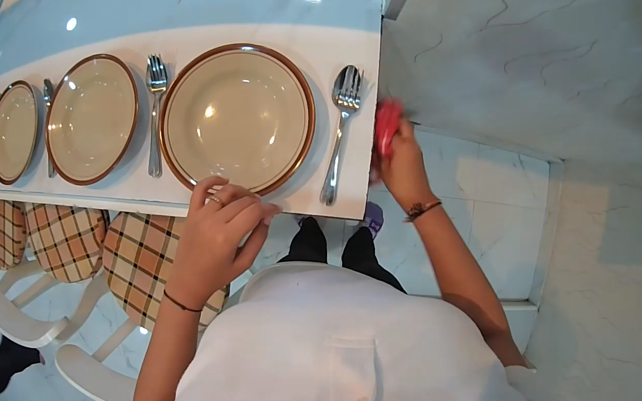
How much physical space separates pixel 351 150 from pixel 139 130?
1.045ft

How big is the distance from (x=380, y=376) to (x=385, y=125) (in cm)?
34.9

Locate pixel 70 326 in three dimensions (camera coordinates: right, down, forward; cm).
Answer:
(-59.5, 28.4, 52.6)

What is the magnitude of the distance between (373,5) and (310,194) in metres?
0.30

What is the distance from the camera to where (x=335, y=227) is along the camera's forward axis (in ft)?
4.45

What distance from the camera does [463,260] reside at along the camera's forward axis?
0.40 m

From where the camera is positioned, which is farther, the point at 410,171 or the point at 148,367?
the point at 410,171

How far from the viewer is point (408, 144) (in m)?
0.44

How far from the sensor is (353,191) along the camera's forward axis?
0.43 m

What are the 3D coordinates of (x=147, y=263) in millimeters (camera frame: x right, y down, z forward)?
(-446, 153, 711)

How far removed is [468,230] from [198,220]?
4.642 feet

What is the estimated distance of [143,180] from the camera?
98.4 centimetres

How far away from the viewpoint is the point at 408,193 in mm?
439

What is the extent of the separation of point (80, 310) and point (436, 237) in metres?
0.85

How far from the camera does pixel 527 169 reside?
54.28 inches

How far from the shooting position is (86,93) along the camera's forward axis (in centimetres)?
38.7

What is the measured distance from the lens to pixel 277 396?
166mm

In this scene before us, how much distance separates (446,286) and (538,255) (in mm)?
1473

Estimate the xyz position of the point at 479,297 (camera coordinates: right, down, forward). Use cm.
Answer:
(21.7, 12.6, 37.5)
